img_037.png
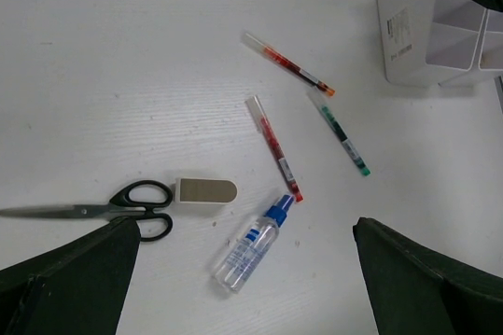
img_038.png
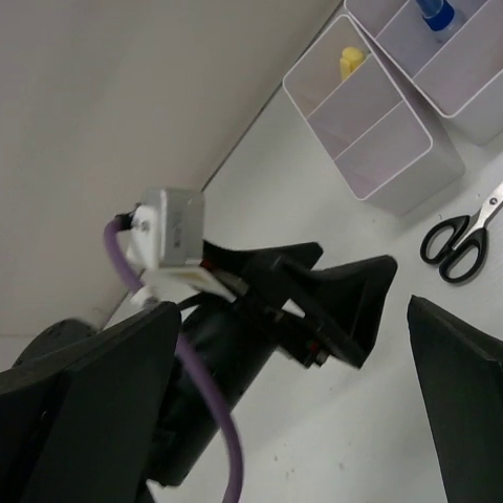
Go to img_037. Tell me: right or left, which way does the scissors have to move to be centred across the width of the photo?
right

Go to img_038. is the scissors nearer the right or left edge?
right

